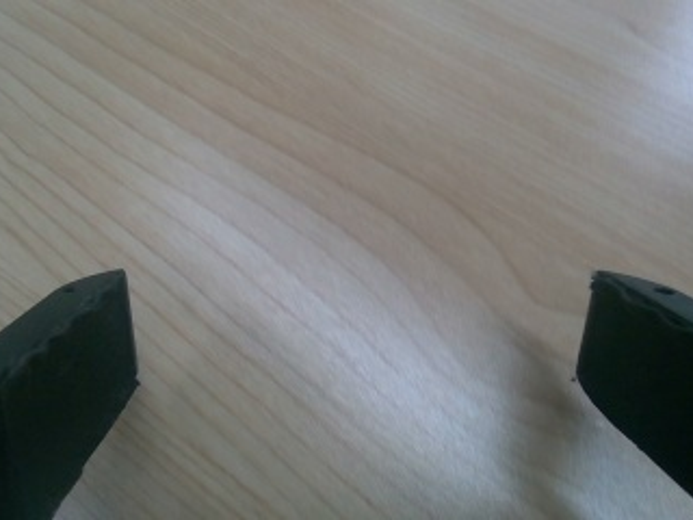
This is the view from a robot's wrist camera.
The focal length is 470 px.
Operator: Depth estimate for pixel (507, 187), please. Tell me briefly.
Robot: The distance between the lens and pixel (507, 187) is 5.2 inches.
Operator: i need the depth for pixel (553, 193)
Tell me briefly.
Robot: The camera sees pixel (553, 193) at a depth of 5.2 inches.
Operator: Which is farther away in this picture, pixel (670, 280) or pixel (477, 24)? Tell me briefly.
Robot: Of the two, pixel (670, 280) and pixel (477, 24), the farther is pixel (477, 24).
